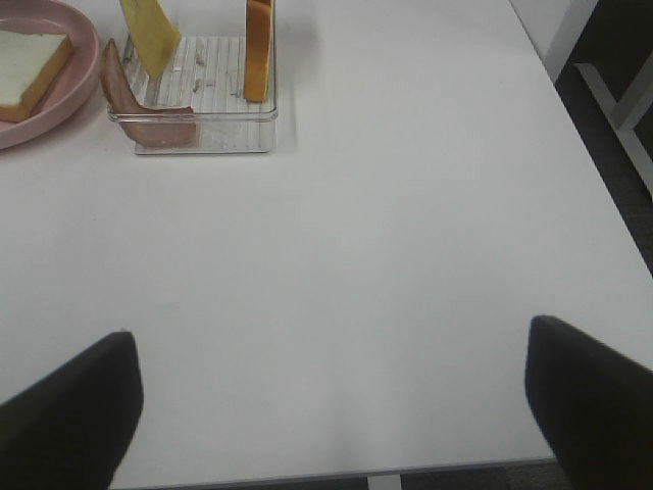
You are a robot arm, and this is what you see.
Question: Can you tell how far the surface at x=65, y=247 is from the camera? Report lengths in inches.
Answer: Approx. 15.1 in.

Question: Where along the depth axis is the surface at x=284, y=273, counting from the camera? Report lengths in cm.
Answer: Approx. 38.1 cm.

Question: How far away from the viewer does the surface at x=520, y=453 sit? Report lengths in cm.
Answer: Approx. 31.6 cm.

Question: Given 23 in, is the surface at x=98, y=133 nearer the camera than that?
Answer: Yes.

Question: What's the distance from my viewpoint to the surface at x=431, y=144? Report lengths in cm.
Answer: Approx. 46.7 cm.

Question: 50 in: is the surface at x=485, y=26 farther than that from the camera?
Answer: No.

